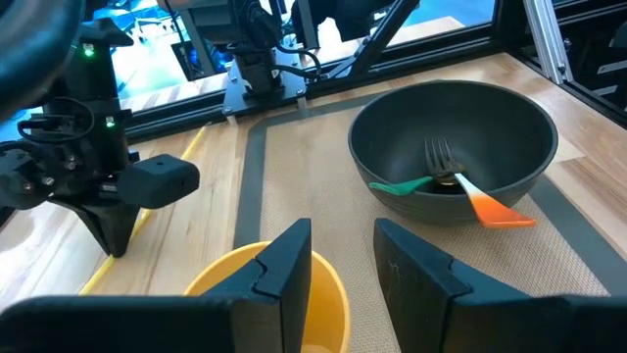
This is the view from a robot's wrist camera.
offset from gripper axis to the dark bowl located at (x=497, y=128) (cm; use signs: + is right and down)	[14.9, -0.3]
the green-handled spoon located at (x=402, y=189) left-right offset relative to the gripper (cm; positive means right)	4.7
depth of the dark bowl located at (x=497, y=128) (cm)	27.7
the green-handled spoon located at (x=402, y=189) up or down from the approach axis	down
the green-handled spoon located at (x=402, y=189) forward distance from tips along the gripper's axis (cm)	10.0
